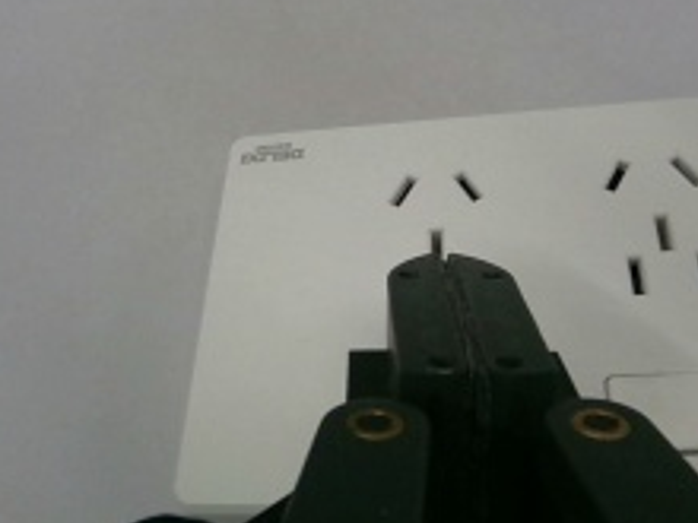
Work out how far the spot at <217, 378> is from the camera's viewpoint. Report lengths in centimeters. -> 13.4 cm
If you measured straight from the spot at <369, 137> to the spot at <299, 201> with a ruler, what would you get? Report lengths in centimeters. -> 2.2 cm
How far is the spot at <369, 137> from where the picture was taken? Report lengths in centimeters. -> 15.6 cm
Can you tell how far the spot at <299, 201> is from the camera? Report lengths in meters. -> 0.151 m
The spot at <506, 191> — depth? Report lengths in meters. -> 0.141 m
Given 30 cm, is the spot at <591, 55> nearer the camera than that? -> yes
